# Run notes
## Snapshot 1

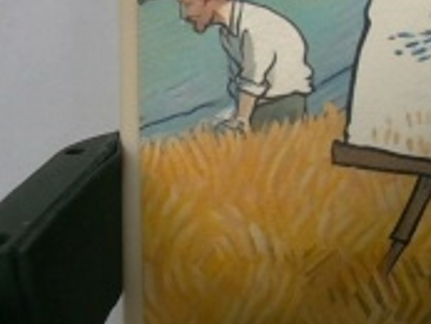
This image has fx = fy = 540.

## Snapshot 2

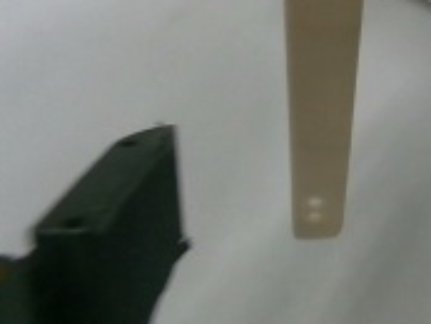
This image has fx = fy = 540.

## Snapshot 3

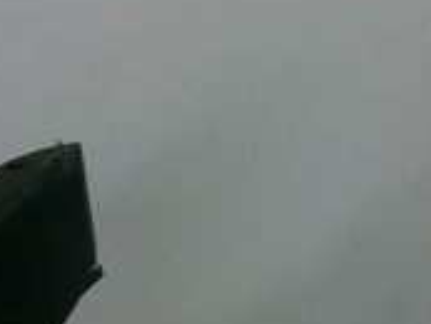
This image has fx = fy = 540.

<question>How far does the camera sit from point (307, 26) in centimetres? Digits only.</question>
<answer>25.6</answer>
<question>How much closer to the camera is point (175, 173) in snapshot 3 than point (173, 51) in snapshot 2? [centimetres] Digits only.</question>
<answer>4.3</answer>
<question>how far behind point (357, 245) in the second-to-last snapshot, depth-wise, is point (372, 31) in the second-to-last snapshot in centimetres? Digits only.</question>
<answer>5.9</answer>
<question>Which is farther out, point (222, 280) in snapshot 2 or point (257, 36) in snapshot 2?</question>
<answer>point (257, 36) in snapshot 2</answer>
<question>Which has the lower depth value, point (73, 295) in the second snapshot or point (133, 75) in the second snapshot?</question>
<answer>point (73, 295) in the second snapshot</answer>
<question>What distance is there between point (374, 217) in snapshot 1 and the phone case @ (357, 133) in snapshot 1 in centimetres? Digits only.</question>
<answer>1.3</answer>
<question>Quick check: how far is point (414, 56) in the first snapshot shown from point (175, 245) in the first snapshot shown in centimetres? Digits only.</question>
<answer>4.6</answer>
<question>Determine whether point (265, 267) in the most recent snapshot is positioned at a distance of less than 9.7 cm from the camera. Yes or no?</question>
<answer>No.</answer>
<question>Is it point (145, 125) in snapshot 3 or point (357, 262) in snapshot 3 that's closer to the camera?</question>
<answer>point (357, 262) in snapshot 3</answer>
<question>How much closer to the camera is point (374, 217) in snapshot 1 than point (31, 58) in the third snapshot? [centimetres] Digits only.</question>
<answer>19.1</answer>
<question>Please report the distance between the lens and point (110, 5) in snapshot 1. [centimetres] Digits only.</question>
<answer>10.7</answer>
